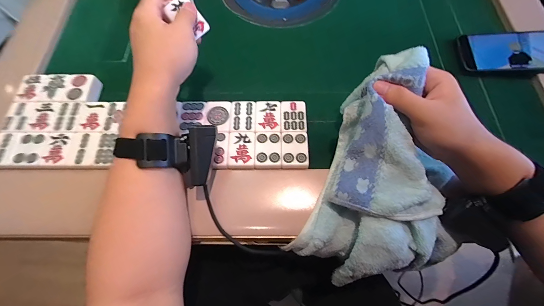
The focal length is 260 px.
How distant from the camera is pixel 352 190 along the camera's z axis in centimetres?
28.9

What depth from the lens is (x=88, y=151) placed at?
1.166 ft

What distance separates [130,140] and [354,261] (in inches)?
11.22

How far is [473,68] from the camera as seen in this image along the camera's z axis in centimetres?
41.3

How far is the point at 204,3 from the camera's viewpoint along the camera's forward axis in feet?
1.63

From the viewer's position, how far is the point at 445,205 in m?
0.30

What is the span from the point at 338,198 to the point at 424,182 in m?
0.09

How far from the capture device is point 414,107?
26.5 centimetres

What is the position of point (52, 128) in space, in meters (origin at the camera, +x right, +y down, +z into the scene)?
(-0.308, -0.034, 0.369)

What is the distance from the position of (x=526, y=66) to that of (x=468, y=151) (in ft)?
0.89

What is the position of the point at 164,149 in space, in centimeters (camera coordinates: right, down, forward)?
(-11.2, -0.4, 27.5)

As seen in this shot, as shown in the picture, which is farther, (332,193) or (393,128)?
(332,193)

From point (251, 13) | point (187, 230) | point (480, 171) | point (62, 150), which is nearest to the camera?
point (480, 171)

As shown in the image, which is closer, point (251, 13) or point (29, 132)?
point (29, 132)

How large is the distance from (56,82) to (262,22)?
350 millimetres

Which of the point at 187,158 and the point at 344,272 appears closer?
the point at 187,158

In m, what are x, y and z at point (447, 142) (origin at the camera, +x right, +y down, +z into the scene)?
(0.176, -0.010, 0.263)

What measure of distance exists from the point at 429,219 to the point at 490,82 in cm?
27.5

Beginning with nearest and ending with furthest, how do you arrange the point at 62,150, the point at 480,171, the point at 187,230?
the point at 480,171
the point at 187,230
the point at 62,150

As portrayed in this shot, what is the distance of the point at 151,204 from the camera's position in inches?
10.55

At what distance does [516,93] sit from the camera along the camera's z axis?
403 mm

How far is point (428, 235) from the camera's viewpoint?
0.29 meters

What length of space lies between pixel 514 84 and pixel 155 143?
0.52m
